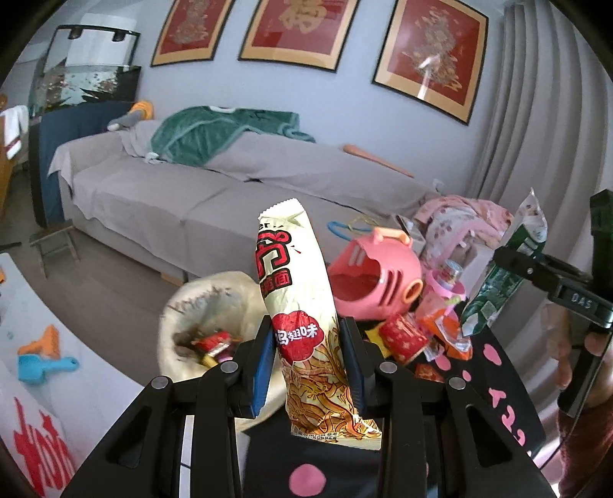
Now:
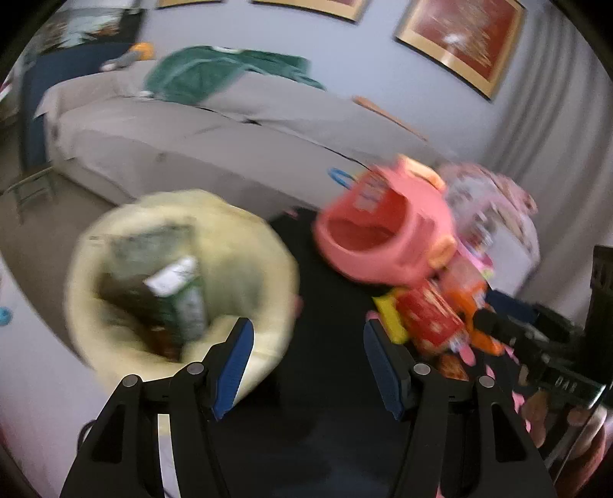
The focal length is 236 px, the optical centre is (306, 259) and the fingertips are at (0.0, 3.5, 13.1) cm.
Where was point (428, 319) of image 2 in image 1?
[401, 340]
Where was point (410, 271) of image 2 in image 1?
[388, 310]
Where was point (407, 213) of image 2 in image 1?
[378, 271]
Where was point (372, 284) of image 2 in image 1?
[364, 321]
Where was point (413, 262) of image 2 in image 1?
[389, 304]
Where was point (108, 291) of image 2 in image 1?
[180, 341]
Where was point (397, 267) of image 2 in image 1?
[378, 308]
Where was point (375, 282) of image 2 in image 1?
[365, 320]
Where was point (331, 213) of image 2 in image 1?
[329, 272]
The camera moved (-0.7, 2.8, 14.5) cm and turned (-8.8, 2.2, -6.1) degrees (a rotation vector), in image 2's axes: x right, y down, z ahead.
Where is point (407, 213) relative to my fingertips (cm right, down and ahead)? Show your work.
In image 1: (378, 271)
Lens distortion: too large to triangulate
Estimated depth ≈ 26.1 cm
Right of the camera ≈ 12.0 cm
Down from the camera ≈ -5.5 cm
From the fingertips = (right, down, depth) - fingertips = (12.0, -5.5, 26.1) - (0.0, 3.5, 13.1) = (12.0, -9.0, 13.0) cm
Is that point where the fingertips would close? no
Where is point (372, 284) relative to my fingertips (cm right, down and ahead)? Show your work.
In image 1: (364, 321)
Lens distortion: small
Without the rotation = (364, 321) rotated by (8.8, -2.2, 6.1) degrees = (348, 288)
Parallax in x = 348 - 372 = -24 px
Pixels from centre = 348 - 306 = 42 px
Depth = (focal length · move right - pixels from centre · move ahead) / parallax = (236 · (-0.7) - 42 · 14.5) / (-24) = (-165.2 - 609) / (-24) = -774.2 / (-24) = 32.3 cm
Right of the camera ≈ 9.2 cm
Down from the camera ≈ 3.6 cm
From the fingertips = (right, down, depth) - fingertips = (9.2, 3.6, 32.3) - (0.0, 3.5, 13.1) = (9.2, 0.1, 19.2) cm
Is that point where the fingertips would close? no
